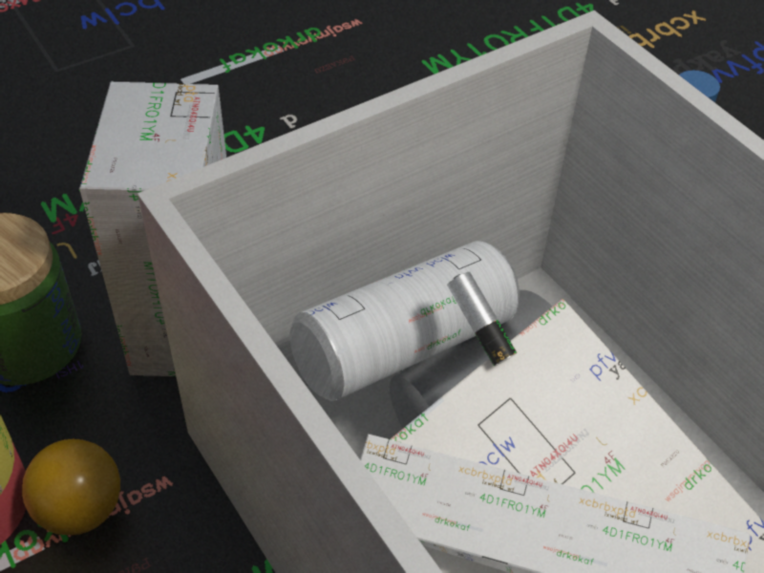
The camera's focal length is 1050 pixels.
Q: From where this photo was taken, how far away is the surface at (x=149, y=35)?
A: 96.7cm.
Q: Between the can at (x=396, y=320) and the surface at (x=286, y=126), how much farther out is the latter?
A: 30.8cm.
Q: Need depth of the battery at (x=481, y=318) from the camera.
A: 54.3cm.
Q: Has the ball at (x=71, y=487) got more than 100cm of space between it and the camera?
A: No.
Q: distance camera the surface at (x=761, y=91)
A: 93.7cm.
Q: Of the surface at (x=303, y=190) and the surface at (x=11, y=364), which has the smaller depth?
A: The surface at (x=303, y=190).
